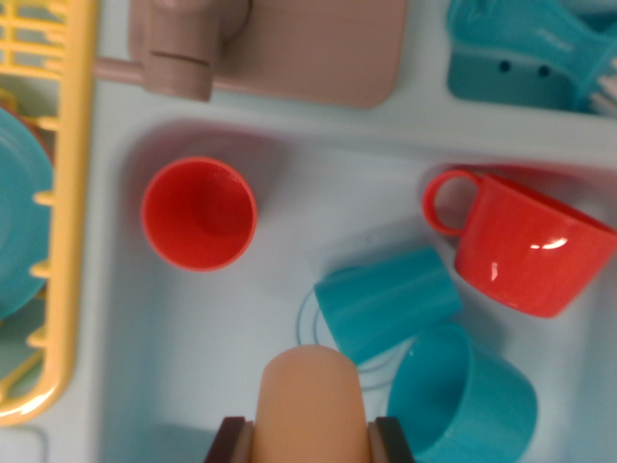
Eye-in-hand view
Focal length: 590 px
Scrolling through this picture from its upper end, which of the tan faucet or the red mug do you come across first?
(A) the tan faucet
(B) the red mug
A
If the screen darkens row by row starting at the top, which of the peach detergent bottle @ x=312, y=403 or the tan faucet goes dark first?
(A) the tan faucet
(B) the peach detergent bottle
A
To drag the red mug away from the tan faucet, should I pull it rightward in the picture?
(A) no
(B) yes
B
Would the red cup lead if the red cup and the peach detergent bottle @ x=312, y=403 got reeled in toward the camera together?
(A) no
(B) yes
A
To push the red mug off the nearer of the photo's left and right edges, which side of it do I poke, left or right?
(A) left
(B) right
A
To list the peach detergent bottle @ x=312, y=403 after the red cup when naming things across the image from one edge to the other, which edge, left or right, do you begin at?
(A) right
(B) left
B
